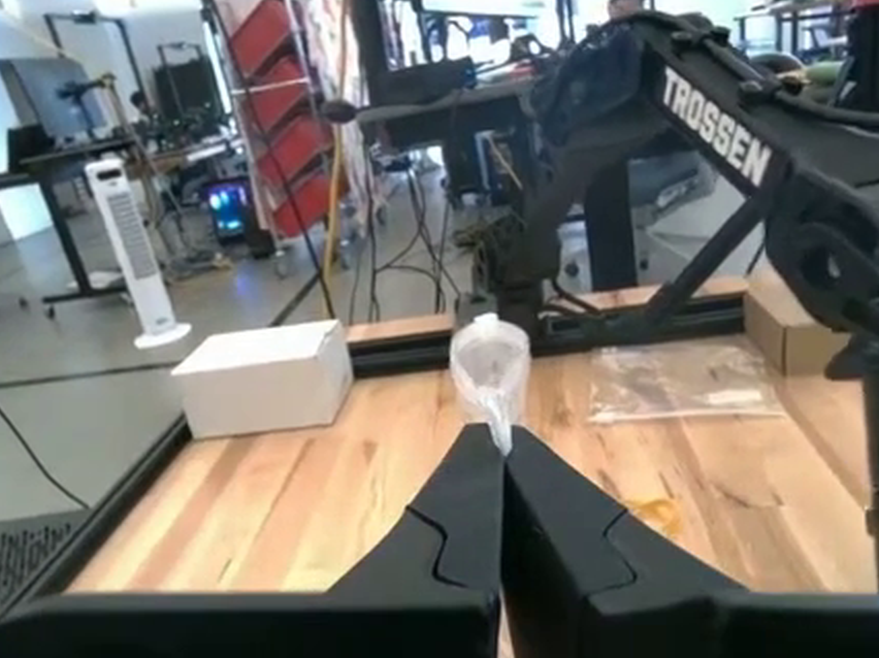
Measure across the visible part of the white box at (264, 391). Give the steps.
Physical size ≈ 10.9 cm
Edge pixels: (257, 331), (269, 429)
Size in pixels = √((269 − 257)² + (429 − 331)²) = 99 px
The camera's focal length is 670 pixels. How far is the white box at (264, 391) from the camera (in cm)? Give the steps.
Distance from the camera = focal length × physical size ÷ size in pixels = 670 × 10.9 ÷ 99 = 73.8 cm
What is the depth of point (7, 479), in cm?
227.8
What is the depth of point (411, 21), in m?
1.051
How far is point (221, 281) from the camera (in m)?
4.071
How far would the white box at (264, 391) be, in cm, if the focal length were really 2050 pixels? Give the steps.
Distance from the camera = focal length × physical size ÷ size in pixels = 2050 × 10.9 ÷ 99 = 225.7 cm
